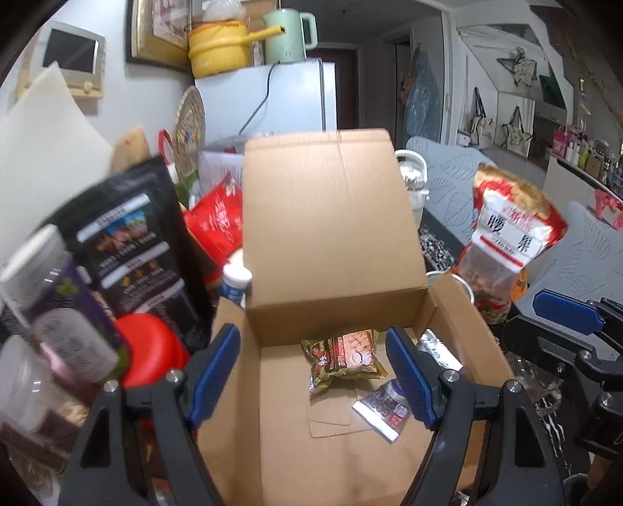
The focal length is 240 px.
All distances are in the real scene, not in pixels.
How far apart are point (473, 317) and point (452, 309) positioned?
0.03 m

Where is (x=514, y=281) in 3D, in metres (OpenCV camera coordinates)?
(0.304, 0.028, 0.258)

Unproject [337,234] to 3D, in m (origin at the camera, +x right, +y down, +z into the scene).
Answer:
(0.034, -0.036, 0.297)

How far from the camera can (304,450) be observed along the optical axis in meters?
0.21

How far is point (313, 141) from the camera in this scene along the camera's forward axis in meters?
0.33

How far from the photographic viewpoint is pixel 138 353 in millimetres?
149

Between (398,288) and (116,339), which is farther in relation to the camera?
(398,288)

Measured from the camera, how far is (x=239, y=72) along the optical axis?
610 millimetres

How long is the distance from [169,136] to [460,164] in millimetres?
919

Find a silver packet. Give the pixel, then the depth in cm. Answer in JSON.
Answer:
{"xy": [384, 408], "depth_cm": 22.6}

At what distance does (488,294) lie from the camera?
0.29m

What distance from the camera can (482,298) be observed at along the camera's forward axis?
0.30 meters

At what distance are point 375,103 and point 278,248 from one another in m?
3.40

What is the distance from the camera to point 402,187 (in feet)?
1.03

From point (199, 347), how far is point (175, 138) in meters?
0.37

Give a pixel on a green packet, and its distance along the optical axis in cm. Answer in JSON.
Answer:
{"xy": [345, 359], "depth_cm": 25.7}

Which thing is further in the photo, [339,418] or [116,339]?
[339,418]

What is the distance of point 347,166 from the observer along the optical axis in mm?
320

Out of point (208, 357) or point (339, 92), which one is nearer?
point (208, 357)

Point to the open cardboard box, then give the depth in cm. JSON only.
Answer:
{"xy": [334, 217], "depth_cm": 30.1}
